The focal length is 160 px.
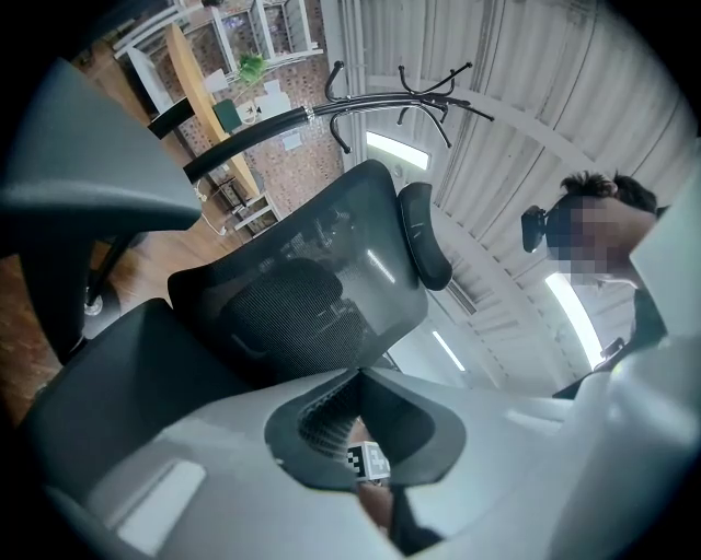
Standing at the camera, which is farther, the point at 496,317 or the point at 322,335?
the point at 496,317

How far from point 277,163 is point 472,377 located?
563.2 cm

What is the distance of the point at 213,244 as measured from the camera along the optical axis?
51.34 inches

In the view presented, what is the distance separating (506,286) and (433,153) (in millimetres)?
1936

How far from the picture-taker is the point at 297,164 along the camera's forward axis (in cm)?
226.7

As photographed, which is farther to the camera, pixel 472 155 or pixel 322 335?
pixel 472 155

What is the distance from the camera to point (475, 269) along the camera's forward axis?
1872 millimetres

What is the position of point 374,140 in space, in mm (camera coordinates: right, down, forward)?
(254, -1845, 1733)

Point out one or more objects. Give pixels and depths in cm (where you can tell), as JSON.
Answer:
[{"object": "backrest", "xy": [307, 294], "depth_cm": 29.9}, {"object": "coat rack", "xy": [416, 94]}]

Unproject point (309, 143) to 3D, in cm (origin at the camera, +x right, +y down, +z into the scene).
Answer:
(-70.8, -220.9, 210.7)

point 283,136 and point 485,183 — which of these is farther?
point 283,136

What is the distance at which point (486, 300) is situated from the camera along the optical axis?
85.71 inches

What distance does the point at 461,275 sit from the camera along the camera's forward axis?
2.442 meters

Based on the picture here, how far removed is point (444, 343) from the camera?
3.017 m

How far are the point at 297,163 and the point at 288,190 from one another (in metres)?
0.486

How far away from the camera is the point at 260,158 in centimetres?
188.0

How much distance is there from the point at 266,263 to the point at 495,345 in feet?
11.886

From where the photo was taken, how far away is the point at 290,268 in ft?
0.895
